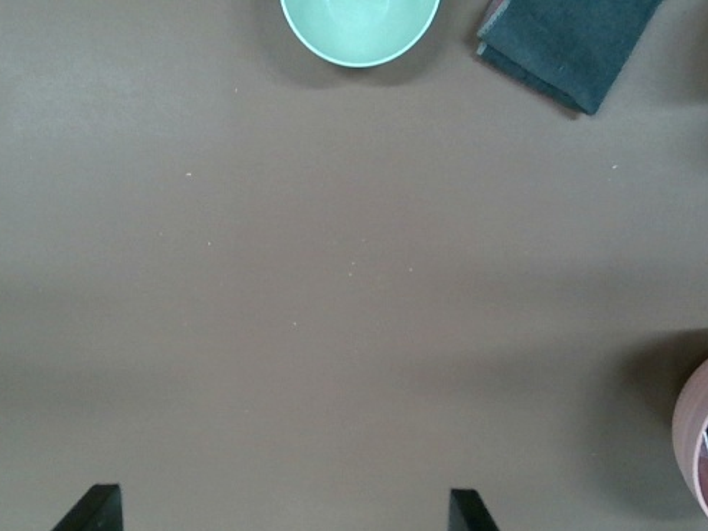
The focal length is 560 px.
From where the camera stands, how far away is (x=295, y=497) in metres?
0.55

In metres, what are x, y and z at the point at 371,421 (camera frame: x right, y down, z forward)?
(0.016, 0.151, 0.532)

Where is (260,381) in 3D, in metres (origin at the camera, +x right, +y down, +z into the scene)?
(-0.089, 0.111, 0.522)

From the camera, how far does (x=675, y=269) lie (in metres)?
0.51

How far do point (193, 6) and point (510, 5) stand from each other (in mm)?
255

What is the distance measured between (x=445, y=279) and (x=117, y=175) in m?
0.31

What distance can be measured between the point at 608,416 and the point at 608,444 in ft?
0.10

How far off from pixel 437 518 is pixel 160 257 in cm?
37.5

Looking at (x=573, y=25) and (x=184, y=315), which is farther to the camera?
(x=184, y=315)

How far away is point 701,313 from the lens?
51.8cm

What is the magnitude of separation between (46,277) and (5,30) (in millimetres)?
213

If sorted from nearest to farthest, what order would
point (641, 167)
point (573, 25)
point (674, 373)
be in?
1. point (573, 25)
2. point (641, 167)
3. point (674, 373)

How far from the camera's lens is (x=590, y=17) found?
0.46 meters

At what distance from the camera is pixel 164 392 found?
52.3 cm

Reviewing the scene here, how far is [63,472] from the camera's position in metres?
0.54

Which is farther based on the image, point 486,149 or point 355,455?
point 355,455

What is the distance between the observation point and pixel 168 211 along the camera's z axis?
19.41 inches

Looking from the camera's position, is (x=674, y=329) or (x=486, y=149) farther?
(x=674, y=329)

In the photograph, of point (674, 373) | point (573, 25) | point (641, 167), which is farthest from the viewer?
point (674, 373)

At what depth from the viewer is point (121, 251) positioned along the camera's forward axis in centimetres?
49.8

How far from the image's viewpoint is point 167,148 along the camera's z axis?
0.48 metres

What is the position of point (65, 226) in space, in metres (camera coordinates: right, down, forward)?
(-0.262, -0.036, 0.493)

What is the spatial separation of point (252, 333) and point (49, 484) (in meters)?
0.27
